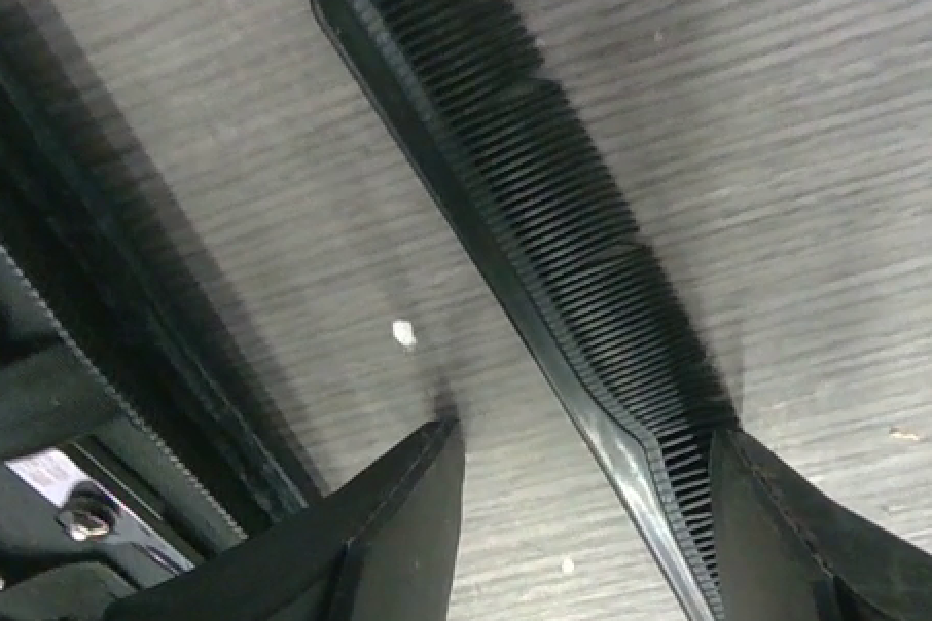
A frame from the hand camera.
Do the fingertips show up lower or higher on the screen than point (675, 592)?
The fingertips are higher in the image.
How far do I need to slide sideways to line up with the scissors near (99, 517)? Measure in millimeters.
Measured sideways from the fingers, the position of the scissors near (99, 517) is 78mm to the left.
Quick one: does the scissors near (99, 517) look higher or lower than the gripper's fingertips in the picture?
The scissors near (99, 517) is lower in the picture.
